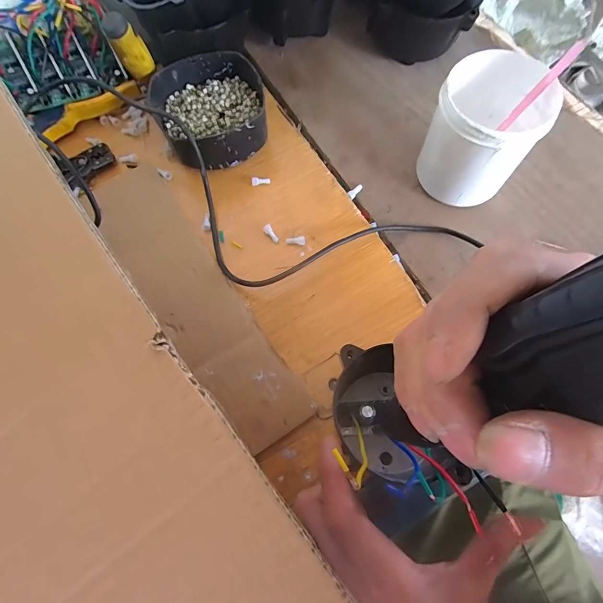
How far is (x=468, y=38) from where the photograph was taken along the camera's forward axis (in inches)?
18.03

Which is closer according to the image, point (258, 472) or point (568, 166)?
point (258, 472)

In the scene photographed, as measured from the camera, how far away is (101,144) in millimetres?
416

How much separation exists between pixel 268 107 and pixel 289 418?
1.201ft

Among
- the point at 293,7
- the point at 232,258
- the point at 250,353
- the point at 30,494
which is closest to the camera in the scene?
the point at 30,494

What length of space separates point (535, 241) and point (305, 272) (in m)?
0.237

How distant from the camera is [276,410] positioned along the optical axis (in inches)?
12.15

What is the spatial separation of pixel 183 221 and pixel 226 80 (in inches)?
7.12

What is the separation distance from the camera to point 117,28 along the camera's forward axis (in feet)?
1.128

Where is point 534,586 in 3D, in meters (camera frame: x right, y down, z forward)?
(0.249, 0.305, 0.375)

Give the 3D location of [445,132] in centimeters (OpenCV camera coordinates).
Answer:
(12.9, -15.2, 31.4)

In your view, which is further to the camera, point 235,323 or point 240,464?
point 235,323

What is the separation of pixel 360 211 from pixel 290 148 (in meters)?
0.117

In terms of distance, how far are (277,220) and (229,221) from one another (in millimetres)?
52

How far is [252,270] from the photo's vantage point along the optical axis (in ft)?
1.169

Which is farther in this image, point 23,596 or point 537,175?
point 537,175

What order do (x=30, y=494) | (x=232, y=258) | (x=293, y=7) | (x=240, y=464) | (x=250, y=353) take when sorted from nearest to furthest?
(x=240, y=464)
(x=30, y=494)
(x=250, y=353)
(x=232, y=258)
(x=293, y=7)

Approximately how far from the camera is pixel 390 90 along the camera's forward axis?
44.1 cm

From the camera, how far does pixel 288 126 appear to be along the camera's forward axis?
42.3 centimetres

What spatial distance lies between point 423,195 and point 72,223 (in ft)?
1.175

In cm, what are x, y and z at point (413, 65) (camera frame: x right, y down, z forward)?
(14.3, -30.2, 44.7)

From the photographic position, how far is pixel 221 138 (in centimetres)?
36.0

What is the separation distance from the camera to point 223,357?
0.326 m
